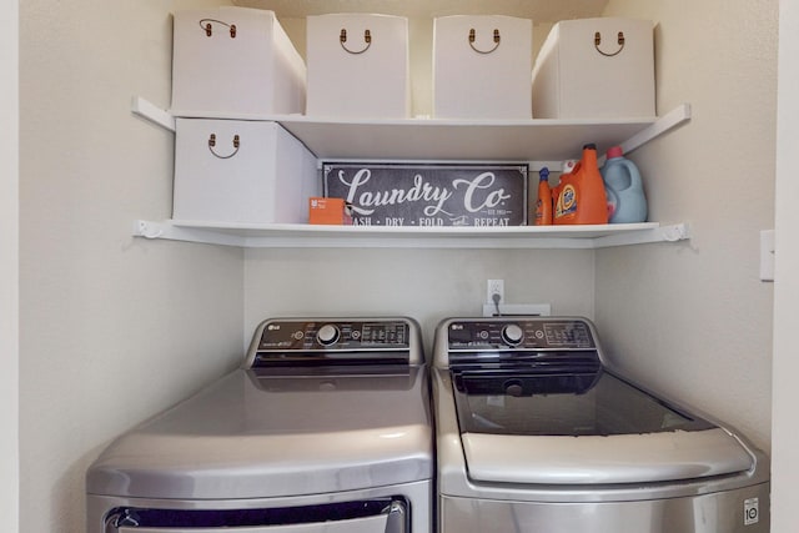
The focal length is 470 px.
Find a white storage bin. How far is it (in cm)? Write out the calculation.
Pixel: (241, 172)
Edge pixels: (175, 162), (320, 185)
Span in the image = sqrt((320 - 175)^2 + (185 - 162)^2) = 147 px
Physical span ≈ 41.1 cm
Distance from the camera = focal length * physical span / span in the image = 470 * 41.1 / 147 = 131.4 cm
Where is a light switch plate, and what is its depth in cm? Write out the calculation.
Pixel: (767, 255)
Edge pixels: (767, 230), (767, 280)
Span in the image = 280 - 230 = 50 px
Physical span ≈ 10.5 cm
Distance from the camera = focal length * physical span / span in the image = 470 * 10.5 / 50 = 98.7 cm
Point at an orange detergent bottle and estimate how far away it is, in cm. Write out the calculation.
Pixel: (581, 194)
Edge pixels: (573, 222), (593, 145)
Span in the image = sqrt((593 - 573)^2 + (222 - 145)^2) = 80 px
Physical span ≈ 23.9 cm
Distance from the camera = focal length * physical span / span in the image = 470 * 23.9 / 80 = 140.4 cm
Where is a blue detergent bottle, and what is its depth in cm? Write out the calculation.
Pixel: (623, 189)
Edge pixels: (613, 146), (632, 222)
Span in the image = sqrt((632 - 613)^2 + (222 - 146)^2) = 78 px
Physical span ≈ 23.5 cm
Distance from the camera = focal length * physical span / span in the image = 470 * 23.5 / 78 = 141.6 cm
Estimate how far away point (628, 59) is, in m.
1.348
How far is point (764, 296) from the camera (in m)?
1.010
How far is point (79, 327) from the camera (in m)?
1.007
